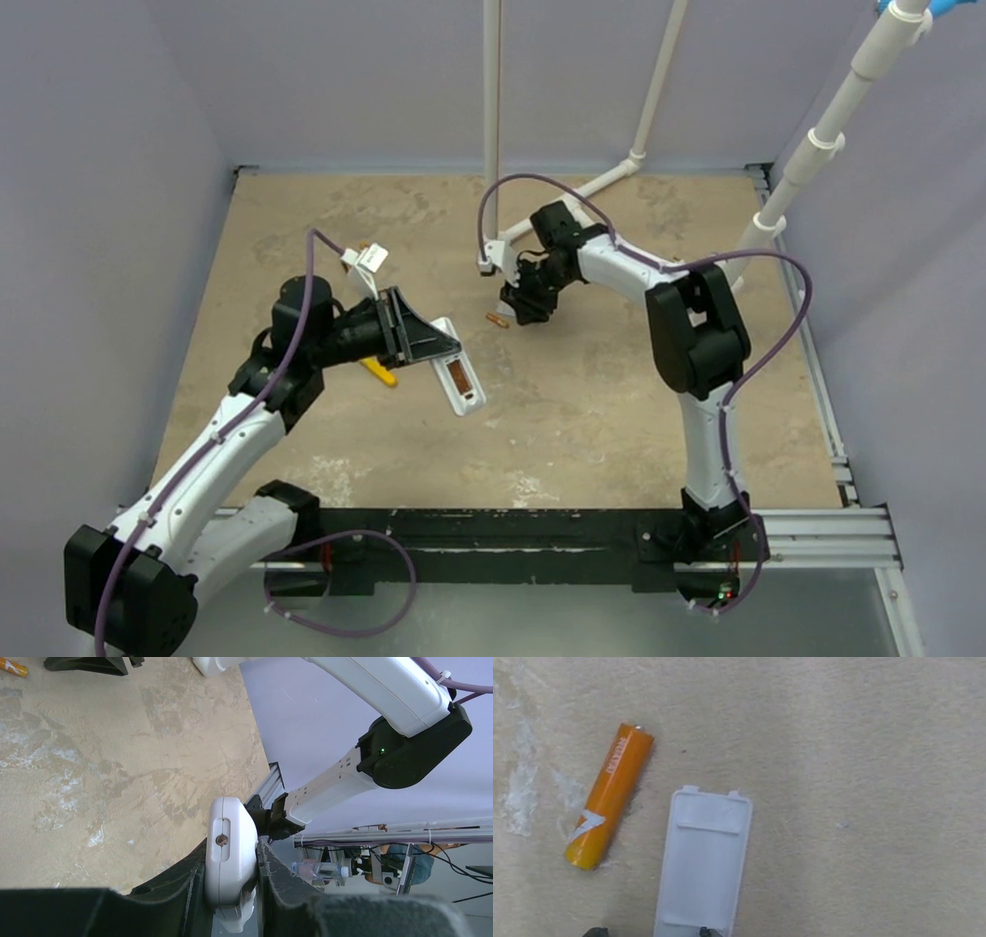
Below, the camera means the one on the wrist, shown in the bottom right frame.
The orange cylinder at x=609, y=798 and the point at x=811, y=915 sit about 0.07 m from each other.
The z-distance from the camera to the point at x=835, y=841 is 0.15 m.
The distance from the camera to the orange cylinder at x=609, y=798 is 0.14 m.
